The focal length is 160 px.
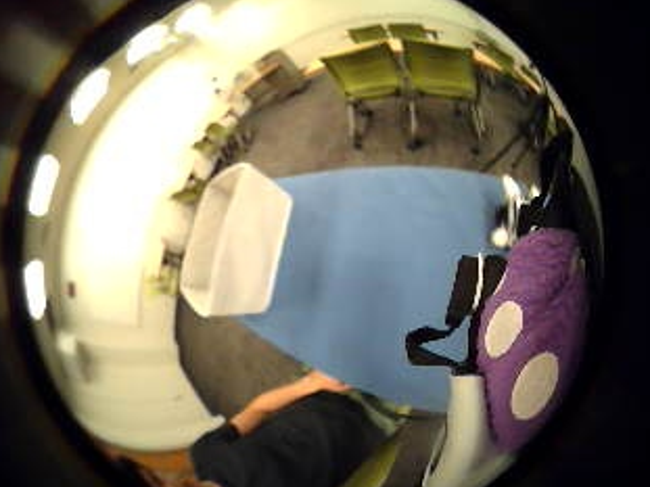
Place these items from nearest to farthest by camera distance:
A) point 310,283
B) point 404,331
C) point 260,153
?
1. point 404,331
2. point 310,283
3. point 260,153

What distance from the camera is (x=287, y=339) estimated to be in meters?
0.33

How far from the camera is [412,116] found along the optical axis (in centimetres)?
83.8

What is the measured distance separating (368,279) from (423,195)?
200 millimetres

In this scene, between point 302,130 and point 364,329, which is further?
point 302,130

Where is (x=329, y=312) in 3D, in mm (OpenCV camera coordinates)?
(12, 140, 319)

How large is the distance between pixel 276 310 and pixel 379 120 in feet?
5.70

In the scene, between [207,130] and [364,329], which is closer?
[364,329]

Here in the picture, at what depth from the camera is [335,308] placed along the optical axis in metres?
0.32

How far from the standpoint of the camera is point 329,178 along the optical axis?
1.351ft

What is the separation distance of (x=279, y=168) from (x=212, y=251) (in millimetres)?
1520

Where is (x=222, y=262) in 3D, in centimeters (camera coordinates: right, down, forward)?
(-19.0, 3.8, 26.4)

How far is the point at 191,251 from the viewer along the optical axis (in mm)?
356

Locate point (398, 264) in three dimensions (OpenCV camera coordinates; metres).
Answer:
(0.136, 0.039, 0.294)

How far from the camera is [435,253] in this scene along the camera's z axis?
270 millimetres

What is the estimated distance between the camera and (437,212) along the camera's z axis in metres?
0.28

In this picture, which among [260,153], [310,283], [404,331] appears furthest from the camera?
[260,153]

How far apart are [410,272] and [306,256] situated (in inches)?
8.70

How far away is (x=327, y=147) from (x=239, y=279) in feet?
5.02

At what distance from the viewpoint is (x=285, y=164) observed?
1609 millimetres

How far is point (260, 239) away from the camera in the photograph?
34.7 cm

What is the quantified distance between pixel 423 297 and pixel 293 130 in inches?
86.35
